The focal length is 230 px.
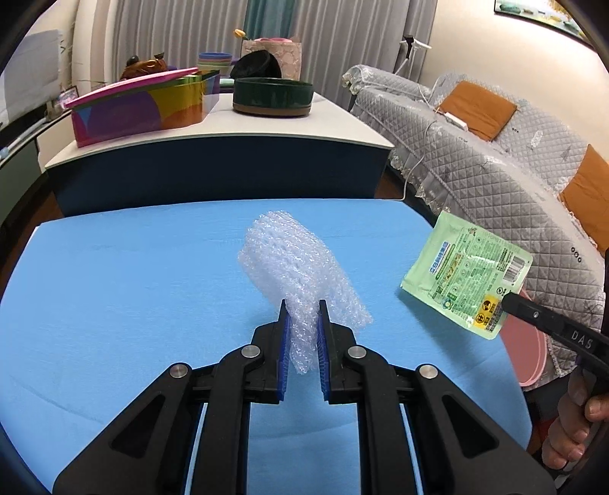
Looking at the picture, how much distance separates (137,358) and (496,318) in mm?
320

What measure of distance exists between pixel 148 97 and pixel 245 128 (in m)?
0.154

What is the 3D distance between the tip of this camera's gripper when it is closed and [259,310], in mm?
95

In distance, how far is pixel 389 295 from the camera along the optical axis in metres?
0.247

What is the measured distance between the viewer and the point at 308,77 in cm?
165.8

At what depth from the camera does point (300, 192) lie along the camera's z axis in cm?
34.7

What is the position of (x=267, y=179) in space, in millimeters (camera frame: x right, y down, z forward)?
(-53, -97, 320)

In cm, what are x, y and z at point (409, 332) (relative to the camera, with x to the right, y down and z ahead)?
(10.9, 8.7, 21.6)

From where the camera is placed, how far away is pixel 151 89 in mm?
207

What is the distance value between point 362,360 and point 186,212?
29.8 cm

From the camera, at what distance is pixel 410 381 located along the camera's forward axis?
6.6 centimetres

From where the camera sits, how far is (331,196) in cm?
36.7

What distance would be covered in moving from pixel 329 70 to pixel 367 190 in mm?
1933

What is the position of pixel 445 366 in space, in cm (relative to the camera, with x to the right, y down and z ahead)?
(14.6, 12.3, 18.9)

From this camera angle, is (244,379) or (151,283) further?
(151,283)

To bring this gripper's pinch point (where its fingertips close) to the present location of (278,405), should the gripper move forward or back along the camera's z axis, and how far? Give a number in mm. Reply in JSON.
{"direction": "forward", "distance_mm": 22}

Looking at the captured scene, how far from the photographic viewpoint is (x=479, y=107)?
0.950 meters

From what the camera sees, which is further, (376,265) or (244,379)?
(376,265)

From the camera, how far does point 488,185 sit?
1.893 feet

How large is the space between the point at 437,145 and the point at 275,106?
2.537ft

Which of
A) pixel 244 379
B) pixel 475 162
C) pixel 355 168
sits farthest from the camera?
pixel 475 162

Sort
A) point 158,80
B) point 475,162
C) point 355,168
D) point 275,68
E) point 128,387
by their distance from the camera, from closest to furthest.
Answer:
1. point 128,387
2. point 158,80
3. point 355,168
4. point 275,68
5. point 475,162

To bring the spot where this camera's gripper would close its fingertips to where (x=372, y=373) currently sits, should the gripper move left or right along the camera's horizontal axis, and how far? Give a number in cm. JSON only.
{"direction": "right", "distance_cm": 2.2}

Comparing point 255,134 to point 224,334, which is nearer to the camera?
point 224,334

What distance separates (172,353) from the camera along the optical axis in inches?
6.49

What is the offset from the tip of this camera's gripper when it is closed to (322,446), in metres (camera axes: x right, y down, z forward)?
(0.014, 0.117, 0.002)

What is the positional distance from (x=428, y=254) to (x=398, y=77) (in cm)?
181.5
